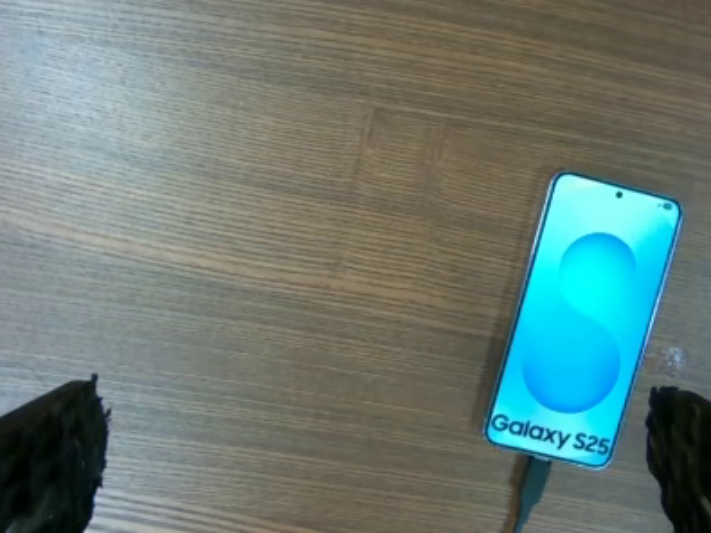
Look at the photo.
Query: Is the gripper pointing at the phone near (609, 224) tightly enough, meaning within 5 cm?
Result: nope
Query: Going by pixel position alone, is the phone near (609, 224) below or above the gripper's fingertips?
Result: above
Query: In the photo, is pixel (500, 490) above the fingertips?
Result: nope
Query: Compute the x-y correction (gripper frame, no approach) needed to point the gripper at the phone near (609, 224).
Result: 11.3 cm to the right and 6.4 cm down
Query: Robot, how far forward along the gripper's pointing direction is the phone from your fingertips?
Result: about 19.3 cm
